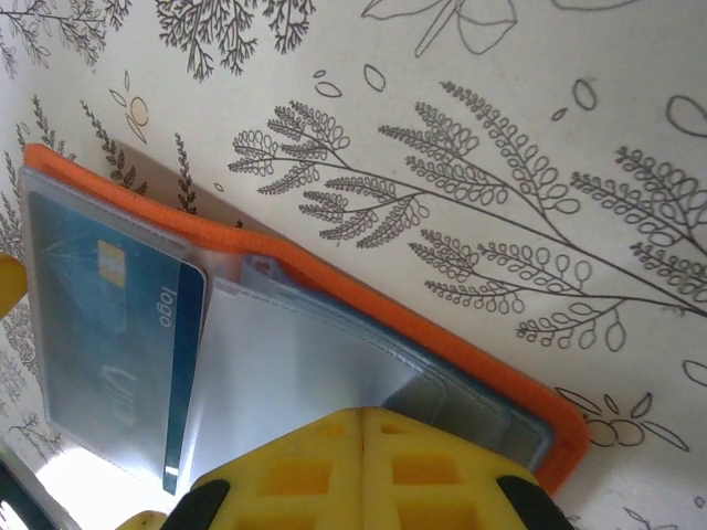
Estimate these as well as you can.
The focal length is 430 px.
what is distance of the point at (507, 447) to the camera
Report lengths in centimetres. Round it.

The depth is 8 cm.

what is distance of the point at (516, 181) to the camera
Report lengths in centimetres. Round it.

The depth is 7 cm.

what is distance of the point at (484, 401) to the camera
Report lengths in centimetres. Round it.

The depth is 8 cm.

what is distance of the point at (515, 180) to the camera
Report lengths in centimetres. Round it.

The depth is 7 cm.

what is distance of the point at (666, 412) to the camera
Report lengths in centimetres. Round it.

The depth is 7 cm.

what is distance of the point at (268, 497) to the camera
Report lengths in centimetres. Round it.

The depth is 6 cm.

